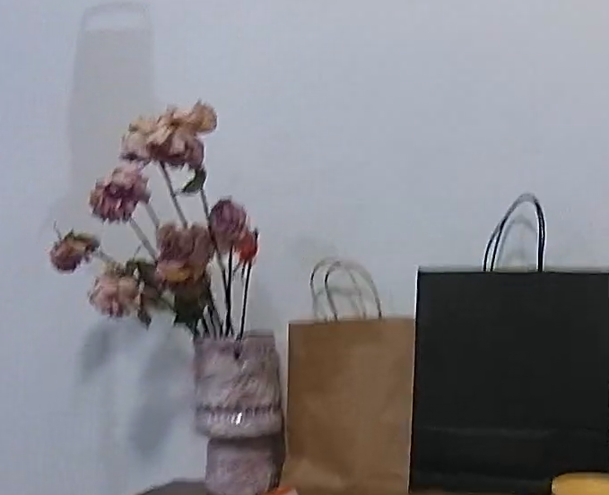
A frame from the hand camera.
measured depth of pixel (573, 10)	915 millimetres.
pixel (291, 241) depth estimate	1060 millimetres.
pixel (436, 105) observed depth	987 millimetres.
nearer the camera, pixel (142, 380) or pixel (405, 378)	Pixel (405, 378).
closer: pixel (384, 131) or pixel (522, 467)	Pixel (522, 467).
